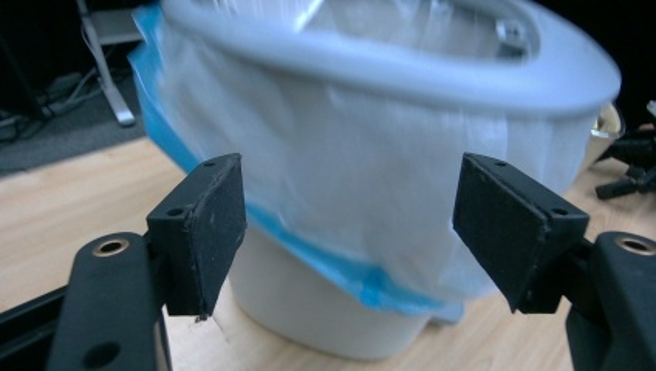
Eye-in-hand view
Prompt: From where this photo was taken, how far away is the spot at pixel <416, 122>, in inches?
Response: About 4.4 in

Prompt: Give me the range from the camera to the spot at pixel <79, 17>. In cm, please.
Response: About 158.8 cm

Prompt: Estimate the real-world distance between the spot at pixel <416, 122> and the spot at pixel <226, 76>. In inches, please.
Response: About 2.8 in

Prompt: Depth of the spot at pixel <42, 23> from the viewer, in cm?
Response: About 163.5 cm

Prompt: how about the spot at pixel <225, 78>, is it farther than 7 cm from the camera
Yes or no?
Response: Yes

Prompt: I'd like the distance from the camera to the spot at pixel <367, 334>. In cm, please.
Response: About 24.8 cm

